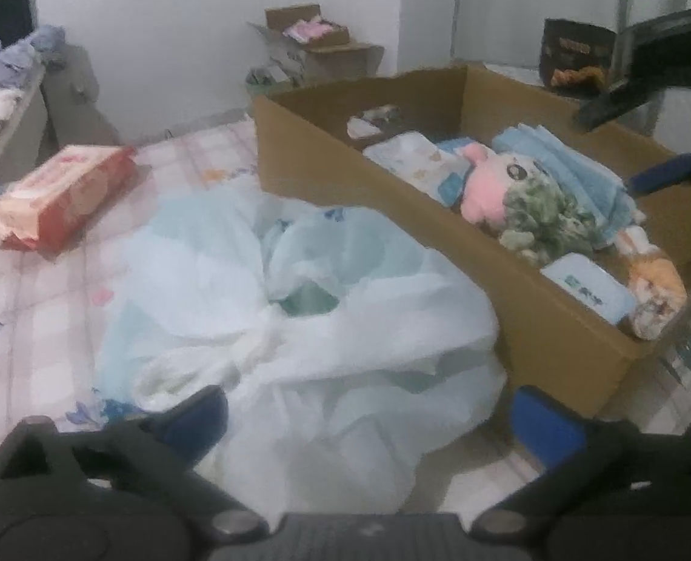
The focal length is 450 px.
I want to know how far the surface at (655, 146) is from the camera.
13.5 in
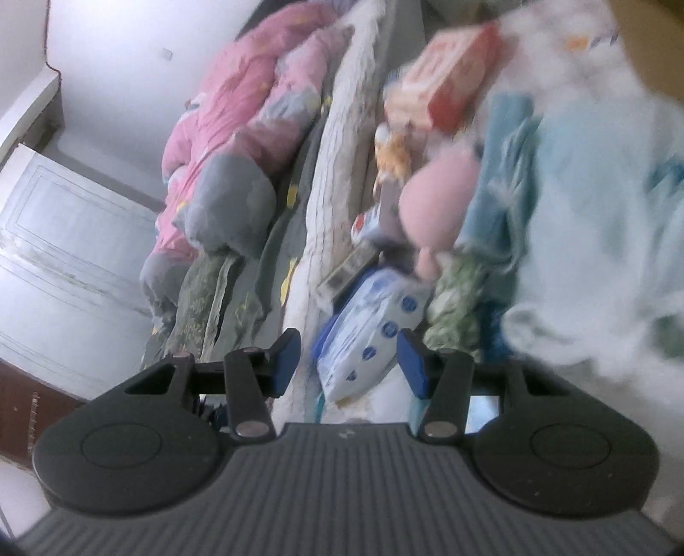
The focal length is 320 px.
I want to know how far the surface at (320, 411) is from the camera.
11.6 in
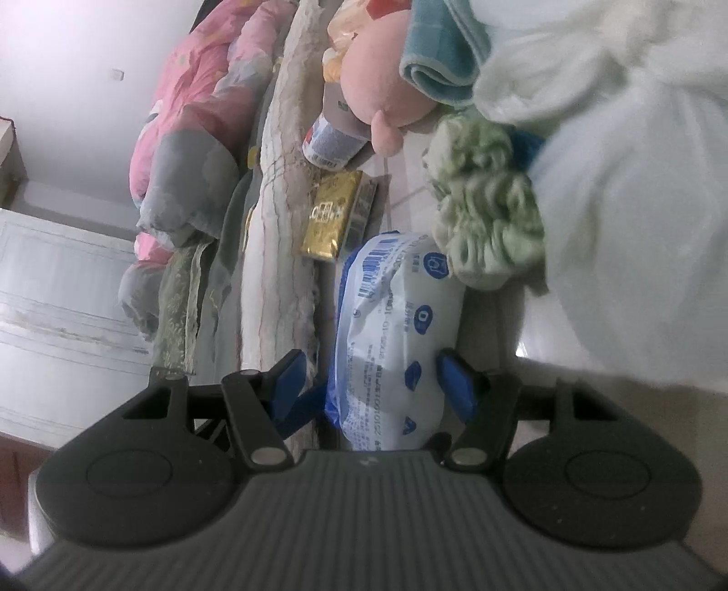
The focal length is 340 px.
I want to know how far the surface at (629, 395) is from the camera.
3.8 in
